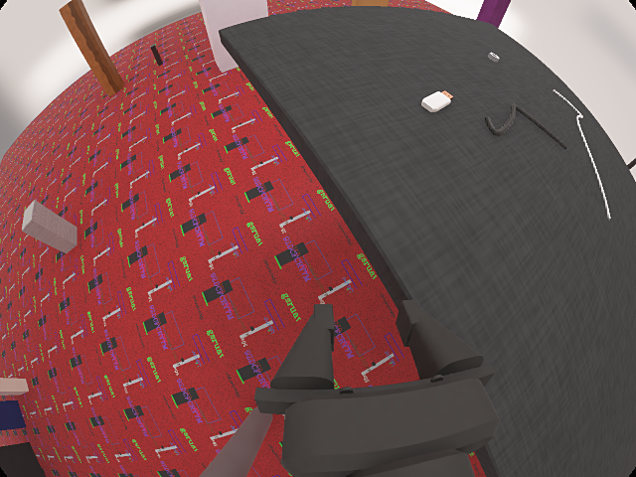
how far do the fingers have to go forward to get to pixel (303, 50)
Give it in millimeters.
Close to 208mm.

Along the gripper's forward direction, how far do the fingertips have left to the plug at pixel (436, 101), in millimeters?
132mm along the approach axis.

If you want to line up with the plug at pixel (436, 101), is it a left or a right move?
Right for the plug at pixel (436, 101).

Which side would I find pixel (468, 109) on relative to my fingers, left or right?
The answer is right.

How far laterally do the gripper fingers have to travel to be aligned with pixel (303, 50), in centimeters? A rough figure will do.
Just about 4cm to the left.

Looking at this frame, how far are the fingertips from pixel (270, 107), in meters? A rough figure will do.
Estimated at 0.21m.

